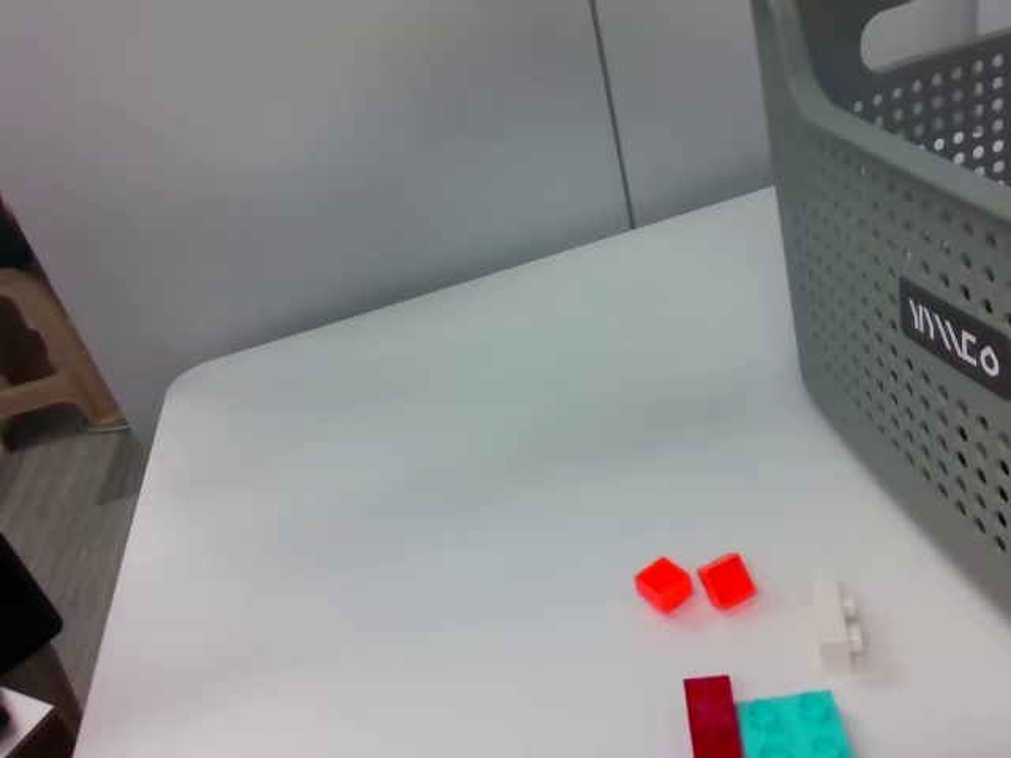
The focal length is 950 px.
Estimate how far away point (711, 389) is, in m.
0.491
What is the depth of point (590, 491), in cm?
44.5
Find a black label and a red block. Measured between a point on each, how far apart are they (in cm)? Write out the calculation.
Black label: at (967, 343), depth ≈ 29.0 cm
Red block: at (665, 583), depth ≈ 37.4 cm
Gap in the image plane ≈ 11.9 cm
Depth gap = 37.4 - 29.0 = 8.4 cm
Distance = sqrt(gap in the image plane^2 + depth gap^2) = sqrt(11.9^2 + 8.4^2) = 14.6 cm
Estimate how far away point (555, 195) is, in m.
0.683
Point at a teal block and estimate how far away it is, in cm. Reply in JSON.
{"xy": [798, 725], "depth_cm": 30.5}
